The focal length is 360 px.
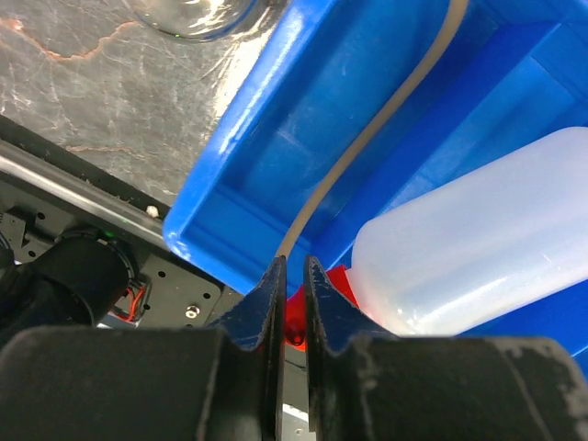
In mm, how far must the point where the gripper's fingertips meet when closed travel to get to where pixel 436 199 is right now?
67

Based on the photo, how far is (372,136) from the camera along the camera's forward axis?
236 millimetres

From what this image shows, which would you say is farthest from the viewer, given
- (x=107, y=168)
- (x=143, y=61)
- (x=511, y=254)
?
(x=107, y=168)

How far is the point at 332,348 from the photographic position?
0.060 meters

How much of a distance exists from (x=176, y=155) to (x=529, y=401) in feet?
0.842

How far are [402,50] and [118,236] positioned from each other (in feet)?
0.797

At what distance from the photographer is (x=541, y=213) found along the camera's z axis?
13.6cm

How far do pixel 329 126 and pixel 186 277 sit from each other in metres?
0.163

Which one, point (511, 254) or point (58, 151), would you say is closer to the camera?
point (511, 254)

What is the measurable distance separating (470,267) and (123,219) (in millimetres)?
248

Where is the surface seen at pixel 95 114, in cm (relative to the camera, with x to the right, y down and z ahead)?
(-14.1, -7.4, 24.6)

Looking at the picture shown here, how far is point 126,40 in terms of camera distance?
0.224 metres

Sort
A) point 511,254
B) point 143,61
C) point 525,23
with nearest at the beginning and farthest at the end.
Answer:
point 511,254 < point 525,23 < point 143,61

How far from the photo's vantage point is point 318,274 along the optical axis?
0.396 ft

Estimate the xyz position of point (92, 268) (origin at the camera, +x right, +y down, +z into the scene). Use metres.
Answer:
(-0.146, 0.033, 0.252)

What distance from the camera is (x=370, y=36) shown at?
210mm

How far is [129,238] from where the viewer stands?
283 millimetres

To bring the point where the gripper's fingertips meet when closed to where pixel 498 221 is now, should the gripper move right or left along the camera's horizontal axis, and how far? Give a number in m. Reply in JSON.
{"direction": "right", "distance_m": 0.080}

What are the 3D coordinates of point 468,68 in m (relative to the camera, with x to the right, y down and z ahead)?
(0.100, -0.091, 0.212)

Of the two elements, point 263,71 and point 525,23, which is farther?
point 525,23

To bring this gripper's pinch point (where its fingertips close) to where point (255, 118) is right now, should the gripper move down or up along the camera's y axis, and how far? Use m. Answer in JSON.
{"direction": "up", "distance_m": 0.065}

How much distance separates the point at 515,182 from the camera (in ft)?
0.474

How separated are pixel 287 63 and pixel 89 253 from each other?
0.203 m

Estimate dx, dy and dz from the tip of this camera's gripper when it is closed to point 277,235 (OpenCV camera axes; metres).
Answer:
(-0.014, -0.009, 0.104)

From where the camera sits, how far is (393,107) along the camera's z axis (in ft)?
0.747

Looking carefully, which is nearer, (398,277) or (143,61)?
(398,277)

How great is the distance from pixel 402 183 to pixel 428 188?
0.014 metres
